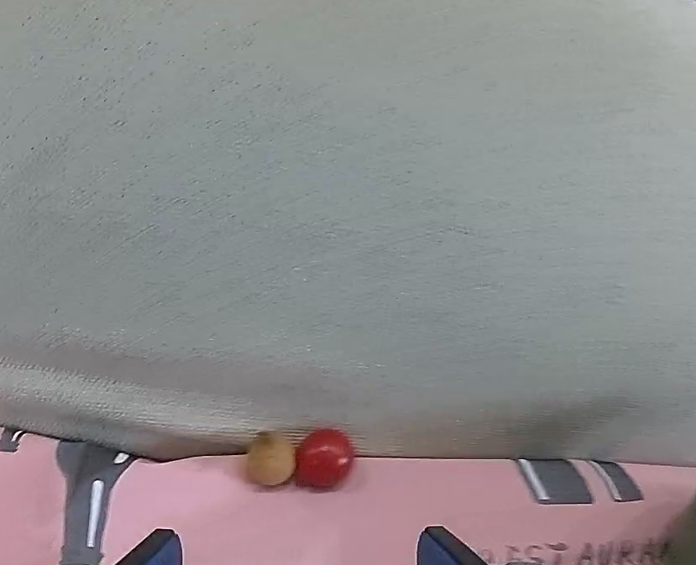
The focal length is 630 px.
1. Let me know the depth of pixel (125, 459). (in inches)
11.3 in
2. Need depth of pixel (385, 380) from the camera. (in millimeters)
318 mm
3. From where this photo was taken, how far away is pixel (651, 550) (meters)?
0.313 m
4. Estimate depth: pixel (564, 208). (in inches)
12.0 in
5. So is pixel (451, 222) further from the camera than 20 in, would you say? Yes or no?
no
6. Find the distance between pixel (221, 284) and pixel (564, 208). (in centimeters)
17.2 cm
